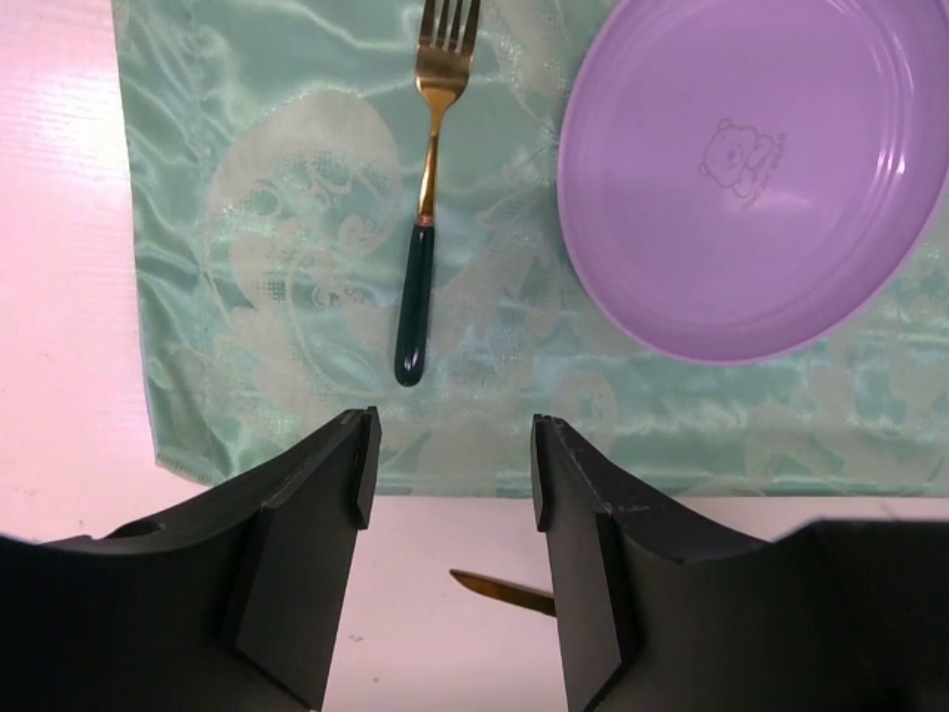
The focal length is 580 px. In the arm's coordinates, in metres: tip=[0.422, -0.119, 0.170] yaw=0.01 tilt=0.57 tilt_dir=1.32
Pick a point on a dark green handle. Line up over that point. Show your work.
Dark green handle: pixel (417, 292)
Where the gripper would land: (415, 298)
Offset right in the picture ≈ 0.001 m
Offset up in the picture ≈ 0.002 m
Picture right, in the arm's axes = (cos(yaw), sin(yaw)) = (cos(0.01), sin(0.01)) = (1.000, 0.010)
Picture up, in the arm's axes = (-sin(yaw), cos(yaw)) = (-0.010, 1.000)
Move = offset right · picture right + offset up · picture up = 0.001 · (1.000, 0.010) + 0.002 · (-0.010, 1.000) = (0.001, 0.002) m
Target = tip + move = (0.422, -0.119) + (0.001, 0.002) = (0.423, -0.117) m
Distance to move = √(0.001² + 0.002²) = 0.002 m
Lined up before the move (within 0.02 m)? 0.002 < 0.02, so yes
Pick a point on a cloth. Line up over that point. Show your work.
Cloth: pixel (278, 114)
Where the gripper would land: (415, 298)
Offset right in the picture ≈ -0.058 m
Offset up in the picture ≈ 0.083 m
Picture right, in the arm's axes = (cos(yaw), sin(yaw)) = (cos(0.01), sin(0.01)) = (1.000, 0.010)
Picture up, in the arm's axes = (-sin(yaw), cos(yaw)) = (-0.010, 1.000)
Move = offset right · picture right + offset up · picture up = -0.058 · (1.000, 0.010) + 0.083 · (-0.010, 1.000) = (-0.059, 0.082) m
Target = tip + move = (0.422, -0.119) + (-0.059, 0.082) = (0.363, -0.037) m
Distance to move = √((-0.059)² + 0.082²) = 0.101 m
Lined up before the move (within 0.02 m)? 0.101 ≥ 0.02, so no
